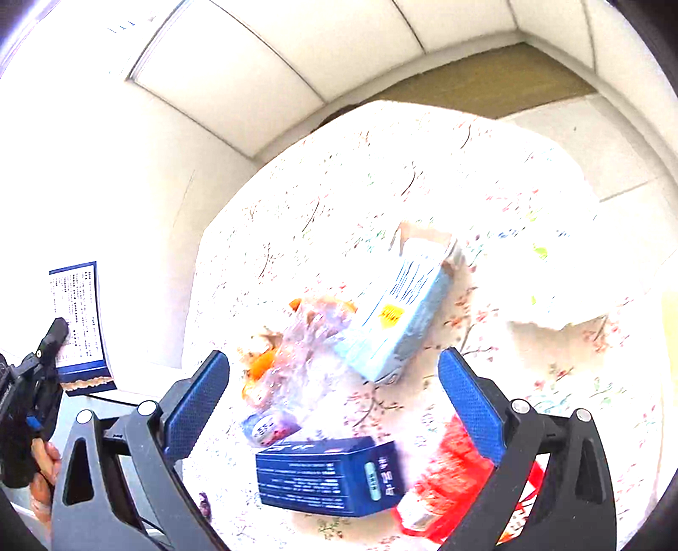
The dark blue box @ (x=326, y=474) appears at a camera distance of 153 millimetres.
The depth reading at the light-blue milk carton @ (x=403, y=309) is 174 millimetres.
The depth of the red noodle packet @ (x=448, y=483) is 97 millimetres.
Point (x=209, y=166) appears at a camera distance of 776 millimetres.
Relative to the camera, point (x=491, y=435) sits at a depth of 60 millimetres.
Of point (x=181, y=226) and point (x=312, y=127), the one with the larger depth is point (x=312, y=127).
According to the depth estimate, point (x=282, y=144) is 941 millimetres from the camera.
